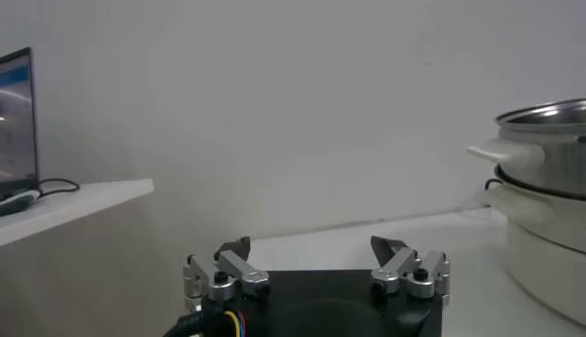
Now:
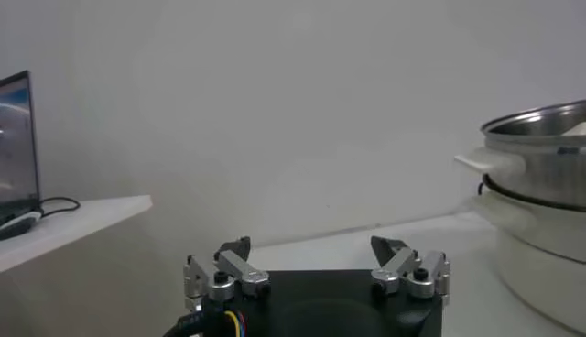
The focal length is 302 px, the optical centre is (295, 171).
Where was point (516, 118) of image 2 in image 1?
[533, 111]
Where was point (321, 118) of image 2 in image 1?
[328, 109]
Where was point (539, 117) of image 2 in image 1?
[556, 112]
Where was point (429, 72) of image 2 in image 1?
[440, 66]
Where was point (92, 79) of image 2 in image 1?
[96, 61]
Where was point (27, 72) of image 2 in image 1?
[28, 49]
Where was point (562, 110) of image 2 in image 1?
[579, 105]
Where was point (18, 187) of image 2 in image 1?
[17, 167]
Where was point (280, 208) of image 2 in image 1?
[283, 199]
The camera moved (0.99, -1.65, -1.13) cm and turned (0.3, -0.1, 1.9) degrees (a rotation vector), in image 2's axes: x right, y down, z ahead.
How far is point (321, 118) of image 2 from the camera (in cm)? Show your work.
Same point in image 1: (328, 109)
Lens distortion: small
Without the rotation = (328, 109) rotated by (-0.3, 0.1, -1.9) degrees = (326, 110)
Disparity in y = 110 − 118 = -8 px, too small to triangulate
Depth by eye ≈ 64.9 cm
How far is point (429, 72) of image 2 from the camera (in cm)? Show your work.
Same point in image 1: (440, 66)
Lens distortion: small
Without the rotation = (440, 66) rotated by (-0.3, 0.1, -1.9) degrees = (437, 63)
Disparity in y = 63 − 72 = -9 px, too small to triangulate
Depth by eye ≈ 61.2 cm
